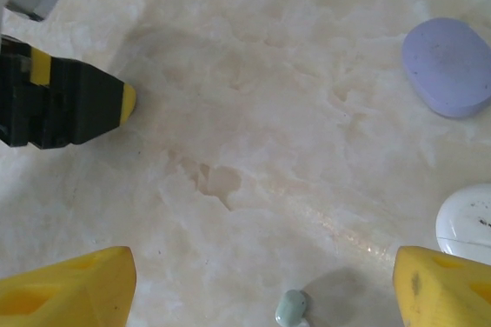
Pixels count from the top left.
- If the white case @ (x=488, y=229) were moved to the right, would it end up farther from the gripper?
(A) Yes
(B) No
- (A)
- which way do i move the gripper sideways to get away from the pale green bud @ (x=290, y=307)?
(A) left
(B) right
- (A)
- Is the lavender case @ (x=453, y=66) to the left or right of the pale green bud @ (x=290, y=307) in the image?
(A) right
(B) left
- (A)
- To reach the pale green bud @ (x=290, y=307) in this image, which way should the lavender case @ (x=453, y=66) go vertically?
(A) up
(B) down
- (B)
- To be placed on the white case @ (x=488, y=229), does the pale green bud @ (x=290, y=307) have to go down or up in the frame?
(A) down
(B) up
- (B)
